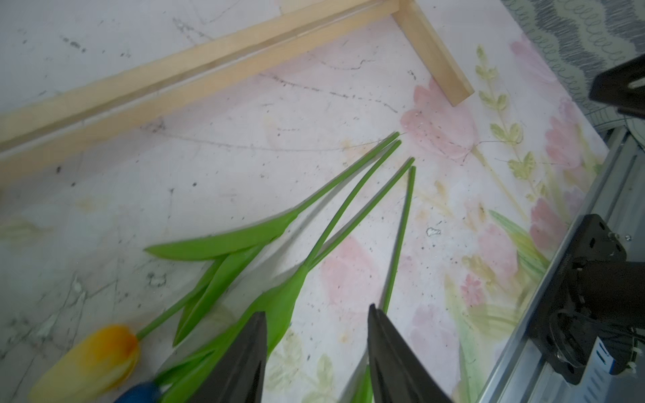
Question: In a NumPy image array indexed as img[row, col] with row 0 at the top, is the row index of the soft green leaf @ (498, 132) smaller than that of the yellow tulip @ (99, 363)?
Answer: yes

Question: If the image were flipped top to bottom before planning, on which side, left or right, would the yellow tulip @ (99, 363) appear?
Answer: left

Question: With the camera held level facing north, which way from centre lies the yellow tulip @ (99, 363), west or east?
Answer: west

Question: If you slide a sheet of paper up over the printed photo from its bottom edge, which of the yellow tulip @ (99, 363) or the soft green leaf @ (498, 132) gets hidden first?
Answer: the yellow tulip

